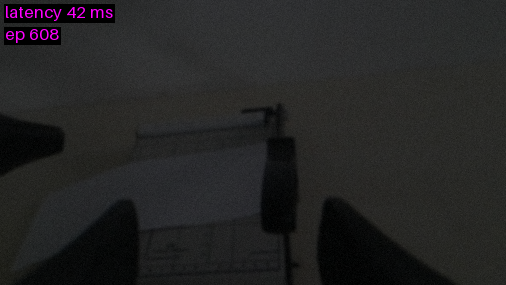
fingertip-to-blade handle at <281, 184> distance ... 11 cm
